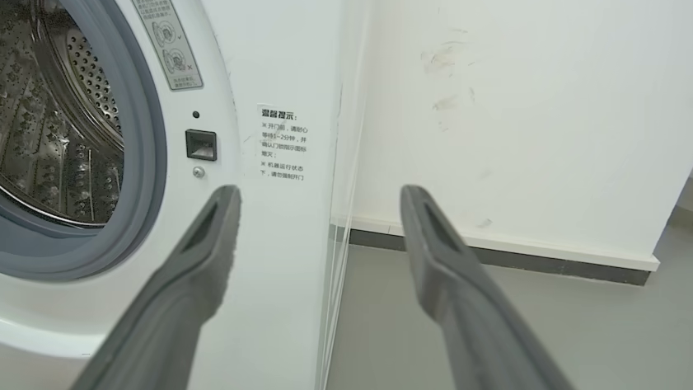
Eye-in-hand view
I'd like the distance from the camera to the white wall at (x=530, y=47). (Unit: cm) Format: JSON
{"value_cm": 76.0}

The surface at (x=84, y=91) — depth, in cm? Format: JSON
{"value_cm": 69.2}

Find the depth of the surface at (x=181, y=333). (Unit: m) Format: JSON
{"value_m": 0.073}

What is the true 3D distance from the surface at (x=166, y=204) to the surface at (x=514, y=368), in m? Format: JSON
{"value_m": 0.300}

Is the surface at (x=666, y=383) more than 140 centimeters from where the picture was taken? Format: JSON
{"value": false}

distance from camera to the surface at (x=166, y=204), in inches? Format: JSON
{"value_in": 12.3}

